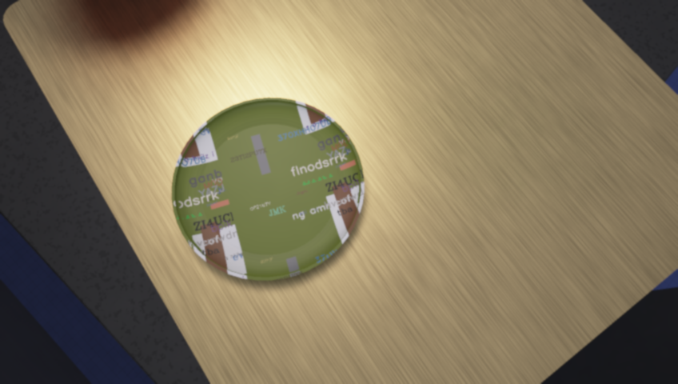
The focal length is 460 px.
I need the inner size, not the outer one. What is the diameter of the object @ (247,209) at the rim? 14.3 cm
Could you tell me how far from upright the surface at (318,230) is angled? 87 degrees
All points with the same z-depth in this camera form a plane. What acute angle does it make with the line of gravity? 73 degrees
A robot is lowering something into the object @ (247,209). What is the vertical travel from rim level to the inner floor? 0.9 cm
